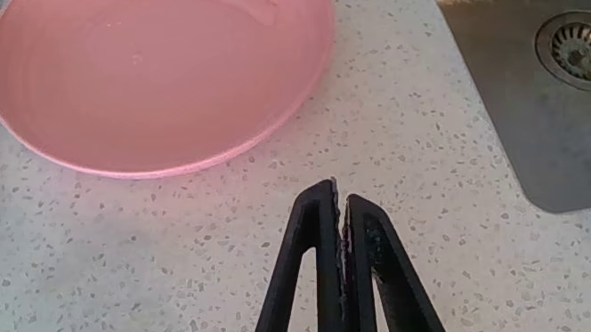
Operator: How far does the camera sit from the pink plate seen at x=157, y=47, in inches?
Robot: 14.5 inches
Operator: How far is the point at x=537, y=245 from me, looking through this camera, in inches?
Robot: 11.2 inches
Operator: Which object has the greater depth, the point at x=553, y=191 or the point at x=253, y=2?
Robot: The point at x=253, y=2
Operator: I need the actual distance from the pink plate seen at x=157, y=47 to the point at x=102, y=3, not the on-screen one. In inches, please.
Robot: 2.3 inches
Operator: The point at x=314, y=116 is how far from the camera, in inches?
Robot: 13.1 inches
